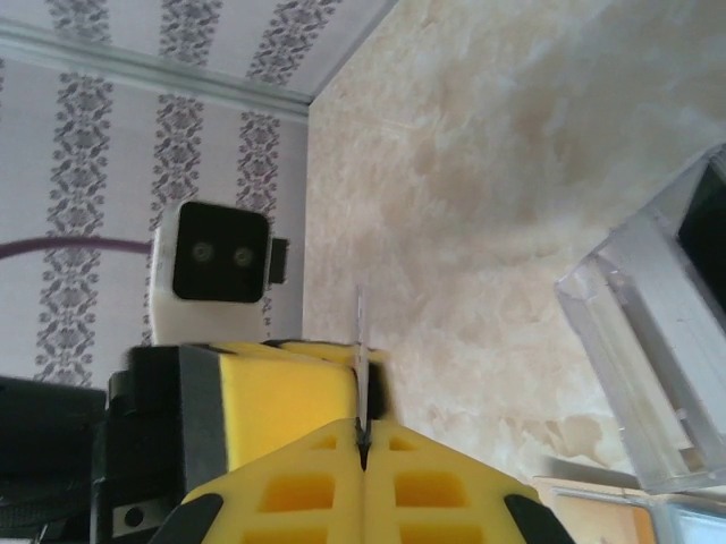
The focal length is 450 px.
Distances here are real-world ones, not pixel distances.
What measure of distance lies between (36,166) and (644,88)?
0.748 metres

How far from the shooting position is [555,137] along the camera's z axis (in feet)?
0.969

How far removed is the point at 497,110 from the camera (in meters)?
0.348

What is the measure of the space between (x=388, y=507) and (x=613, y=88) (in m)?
0.284

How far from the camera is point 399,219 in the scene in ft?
1.553

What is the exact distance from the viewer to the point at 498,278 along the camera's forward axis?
0.336 metres

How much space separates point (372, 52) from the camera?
55.4cm

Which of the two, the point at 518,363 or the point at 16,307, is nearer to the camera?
the point at 518,363

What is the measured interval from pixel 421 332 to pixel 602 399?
0.189 meters

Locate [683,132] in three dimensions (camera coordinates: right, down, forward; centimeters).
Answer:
(16.2, -7.3, 22.3)

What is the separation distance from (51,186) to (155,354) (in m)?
0.637

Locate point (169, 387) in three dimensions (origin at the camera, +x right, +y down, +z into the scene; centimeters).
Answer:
(-7.2, 4.1, 16.4)

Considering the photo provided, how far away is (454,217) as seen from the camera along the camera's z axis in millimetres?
389

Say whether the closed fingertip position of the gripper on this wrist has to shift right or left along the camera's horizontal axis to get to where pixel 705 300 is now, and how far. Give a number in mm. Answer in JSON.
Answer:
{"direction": "right", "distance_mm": 120}

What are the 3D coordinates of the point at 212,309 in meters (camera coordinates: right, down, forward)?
(-0.066, 0.015, 0.196)

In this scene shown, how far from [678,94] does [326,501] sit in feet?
0.864

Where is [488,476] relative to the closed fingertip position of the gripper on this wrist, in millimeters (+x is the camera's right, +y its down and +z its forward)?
(18, -5, -26)

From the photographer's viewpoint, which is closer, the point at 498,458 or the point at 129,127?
the point at 498,458

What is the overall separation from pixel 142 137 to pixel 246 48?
21.9 centimetres

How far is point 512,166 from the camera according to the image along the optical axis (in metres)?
0.329

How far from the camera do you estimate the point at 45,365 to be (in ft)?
2.064

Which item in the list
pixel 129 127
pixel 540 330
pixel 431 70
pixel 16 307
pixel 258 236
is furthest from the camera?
pixel 129 127

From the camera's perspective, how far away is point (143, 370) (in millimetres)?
160

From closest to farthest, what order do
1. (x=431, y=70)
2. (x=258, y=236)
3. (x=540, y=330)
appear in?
(x=258, y=236), (x=540, y=330), (x=431, y=70)

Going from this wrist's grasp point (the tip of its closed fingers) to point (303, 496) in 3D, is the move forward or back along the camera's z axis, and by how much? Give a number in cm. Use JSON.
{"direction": "back", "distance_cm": 2.2}

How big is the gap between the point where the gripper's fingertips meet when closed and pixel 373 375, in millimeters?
35

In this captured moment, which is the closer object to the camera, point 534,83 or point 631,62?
point 631,62
